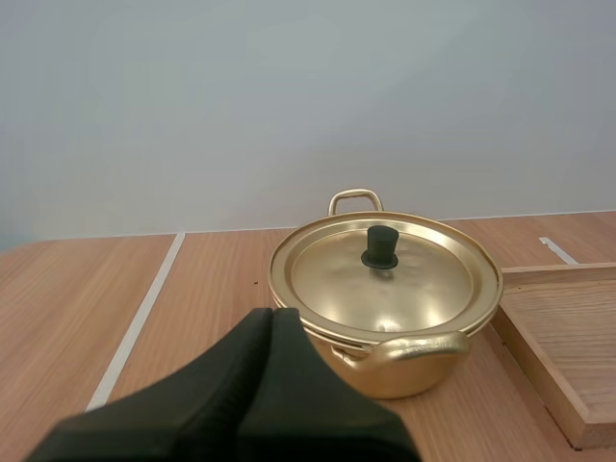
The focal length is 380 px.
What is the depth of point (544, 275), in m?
0.353
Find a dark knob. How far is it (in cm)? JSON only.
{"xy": [379, 257], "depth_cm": 26.9}
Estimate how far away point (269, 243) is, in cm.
45.7
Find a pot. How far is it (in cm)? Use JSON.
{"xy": [392, 291], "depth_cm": 25.0}
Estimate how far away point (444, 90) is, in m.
0.411
